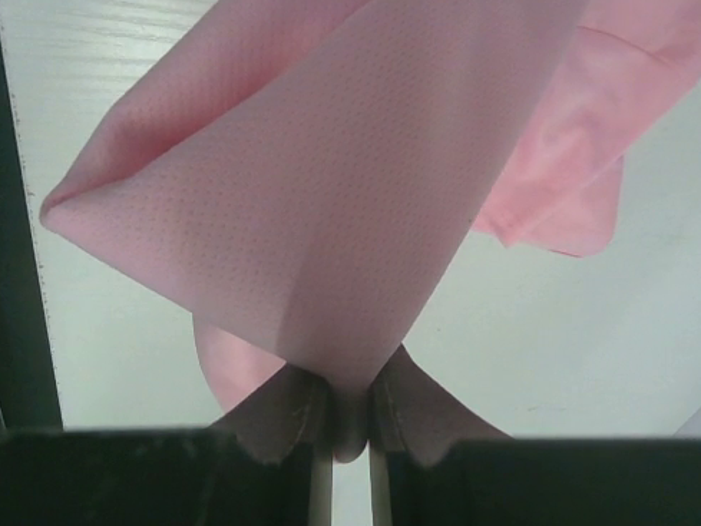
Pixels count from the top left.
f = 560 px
Can you tell how far the light pink t-shirt at pixel [326, 198] is from the camera (centimetres)? Return JSON. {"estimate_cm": 11.8}
Between the light pink t-shirt at pixel [326, 198] and point [396, 152], what's the distance (centimetres)? Return JSON. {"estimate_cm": 1.8}
Checking: how far is point [437, 141] from my camera right now (centimetres)? Return JSON. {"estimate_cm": 12.1}
Which is the closer of the two, point [437, 240] or point [528, 242]? Return JSON. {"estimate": "point [437, 240]"}
closer one? point [59, 263] / point [396, 152]
Return JSON. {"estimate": "point [396, 152]"}
How far apart, point to point, are point [437, 240] and point [528, 242] (centimetres)? Return JSON. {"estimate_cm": 26.6}
Of the two, point [575, 330] and point [350, 417], which is closest to the camera? Return JSON. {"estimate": "point [350, 417]"}
